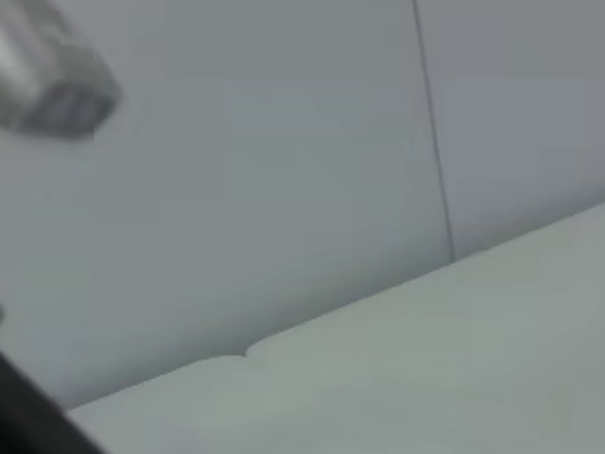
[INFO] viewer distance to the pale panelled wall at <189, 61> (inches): 34.6
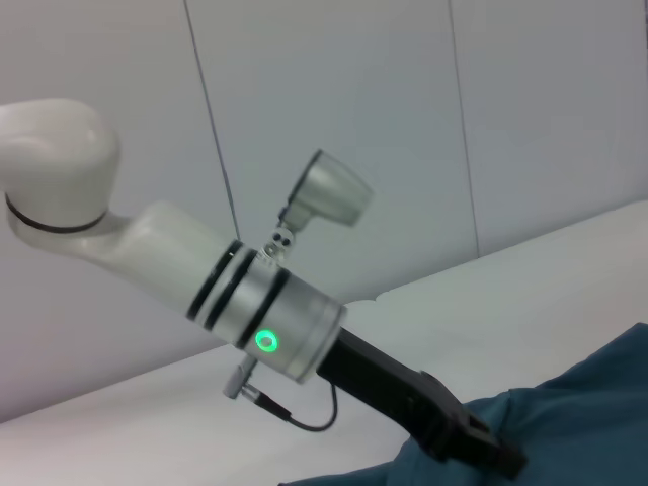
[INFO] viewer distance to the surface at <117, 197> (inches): 29.1
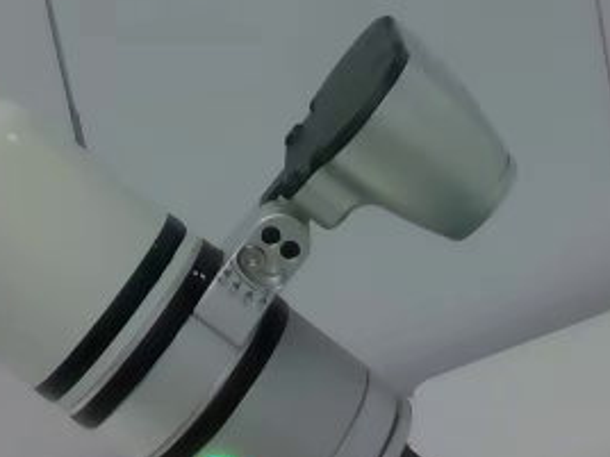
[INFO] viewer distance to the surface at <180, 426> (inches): 15.3
